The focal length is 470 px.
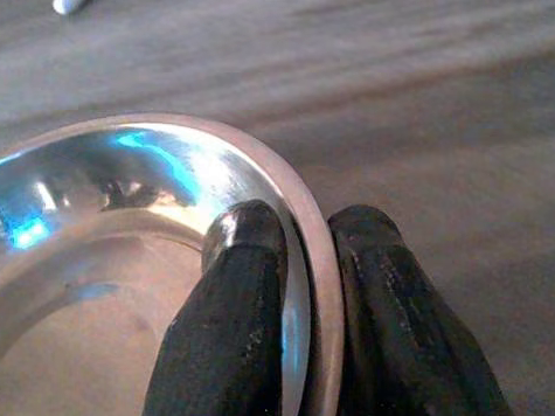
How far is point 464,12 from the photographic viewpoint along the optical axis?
0.563 ft

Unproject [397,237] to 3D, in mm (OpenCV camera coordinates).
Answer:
(23, 6, 90)

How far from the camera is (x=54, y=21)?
277mm

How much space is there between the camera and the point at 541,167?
0.116 metres

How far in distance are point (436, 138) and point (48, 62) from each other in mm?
203

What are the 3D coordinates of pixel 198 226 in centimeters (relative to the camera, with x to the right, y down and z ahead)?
(-2.5, 0.6, 14.6)

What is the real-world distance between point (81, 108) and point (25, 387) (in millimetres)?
102

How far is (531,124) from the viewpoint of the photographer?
127 mm

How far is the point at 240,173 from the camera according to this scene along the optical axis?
129mm

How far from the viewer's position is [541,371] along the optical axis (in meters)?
0.084

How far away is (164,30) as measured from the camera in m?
0.228

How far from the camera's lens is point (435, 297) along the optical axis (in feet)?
0.233

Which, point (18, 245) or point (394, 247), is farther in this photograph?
point (18, 245)

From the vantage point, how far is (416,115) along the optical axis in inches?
5.53

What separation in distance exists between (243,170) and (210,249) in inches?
1.66

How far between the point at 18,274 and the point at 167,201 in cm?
5.8

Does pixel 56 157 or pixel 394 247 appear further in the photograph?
pixel 56 157

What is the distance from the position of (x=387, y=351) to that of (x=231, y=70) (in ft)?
0.464

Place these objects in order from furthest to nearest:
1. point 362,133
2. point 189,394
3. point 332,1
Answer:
point 332,1 → point 362,133 → point 189,394

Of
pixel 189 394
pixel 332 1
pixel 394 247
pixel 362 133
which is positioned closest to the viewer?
pixel 189 394

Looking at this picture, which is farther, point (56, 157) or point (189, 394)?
point (56, 157)

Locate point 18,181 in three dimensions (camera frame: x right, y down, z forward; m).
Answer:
(-0.089, -0.009, 0.158)

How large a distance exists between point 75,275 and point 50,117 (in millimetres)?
67
